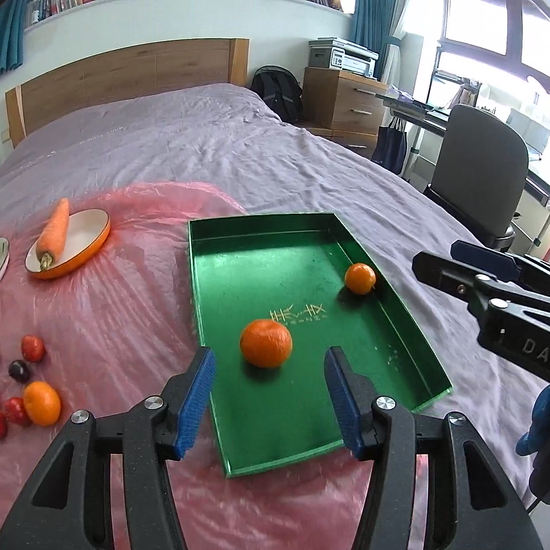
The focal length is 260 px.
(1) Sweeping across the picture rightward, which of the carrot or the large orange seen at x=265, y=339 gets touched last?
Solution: the large orange
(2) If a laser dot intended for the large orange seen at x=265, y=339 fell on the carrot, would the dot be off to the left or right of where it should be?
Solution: left
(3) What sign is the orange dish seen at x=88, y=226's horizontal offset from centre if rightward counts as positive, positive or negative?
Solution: negative
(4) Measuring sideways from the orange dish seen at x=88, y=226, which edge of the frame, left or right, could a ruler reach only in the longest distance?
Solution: right
